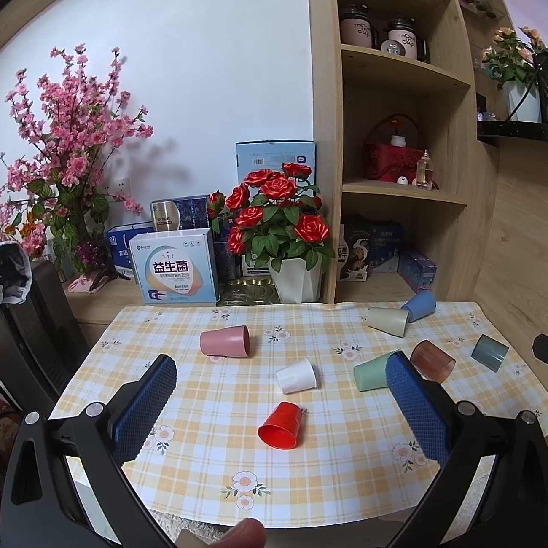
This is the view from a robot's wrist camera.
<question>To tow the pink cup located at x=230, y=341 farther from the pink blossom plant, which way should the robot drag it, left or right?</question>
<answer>right</answer>
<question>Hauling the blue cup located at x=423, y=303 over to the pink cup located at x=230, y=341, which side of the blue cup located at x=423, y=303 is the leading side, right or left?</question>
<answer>left</answer>
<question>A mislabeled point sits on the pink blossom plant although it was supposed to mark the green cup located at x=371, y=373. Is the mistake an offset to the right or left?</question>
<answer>left</answer>
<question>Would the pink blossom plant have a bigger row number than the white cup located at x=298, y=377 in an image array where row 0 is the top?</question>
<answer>no</answer>
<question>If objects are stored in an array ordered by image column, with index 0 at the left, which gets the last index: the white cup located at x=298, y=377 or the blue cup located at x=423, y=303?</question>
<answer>the blue cup</answer>
